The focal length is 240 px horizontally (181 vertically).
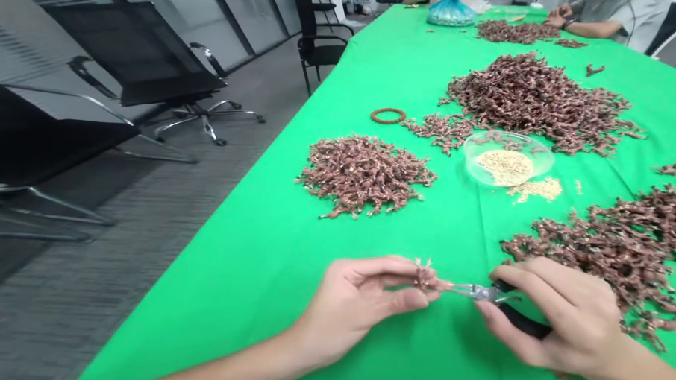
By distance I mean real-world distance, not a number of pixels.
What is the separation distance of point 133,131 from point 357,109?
4.454 feet

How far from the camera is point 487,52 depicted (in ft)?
2.49

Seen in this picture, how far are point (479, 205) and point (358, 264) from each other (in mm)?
221

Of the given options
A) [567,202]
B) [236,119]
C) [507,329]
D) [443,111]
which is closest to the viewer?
[507,329]

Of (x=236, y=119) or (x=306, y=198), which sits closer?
(x=306, y=198)

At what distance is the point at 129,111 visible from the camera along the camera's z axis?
1624 millimetres

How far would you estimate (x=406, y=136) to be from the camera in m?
0.46

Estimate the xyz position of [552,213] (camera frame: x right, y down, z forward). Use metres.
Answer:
(0.314, 0.051, 0.282)

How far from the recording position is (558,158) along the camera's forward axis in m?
0.35

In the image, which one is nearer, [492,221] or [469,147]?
[492,221]

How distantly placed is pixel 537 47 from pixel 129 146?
8.101 ft

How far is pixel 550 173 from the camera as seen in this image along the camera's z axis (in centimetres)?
32.8

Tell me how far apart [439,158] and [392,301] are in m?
0.32

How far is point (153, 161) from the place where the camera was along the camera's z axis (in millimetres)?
1916

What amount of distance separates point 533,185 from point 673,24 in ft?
5.71

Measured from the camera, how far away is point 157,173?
1866 mm

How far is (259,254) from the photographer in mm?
347

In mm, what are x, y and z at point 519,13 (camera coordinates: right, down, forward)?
(1018, -1382, 1012)

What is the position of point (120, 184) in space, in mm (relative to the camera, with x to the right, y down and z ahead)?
(-1237, -65, 1894)

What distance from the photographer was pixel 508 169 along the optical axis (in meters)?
0.34

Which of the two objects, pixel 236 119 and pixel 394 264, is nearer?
pixel 394 264

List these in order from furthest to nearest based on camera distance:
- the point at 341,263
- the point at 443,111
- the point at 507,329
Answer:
the point at 443,111, the point at 341,263, the point at 507,329

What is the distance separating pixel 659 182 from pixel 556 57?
83.5 centimetres
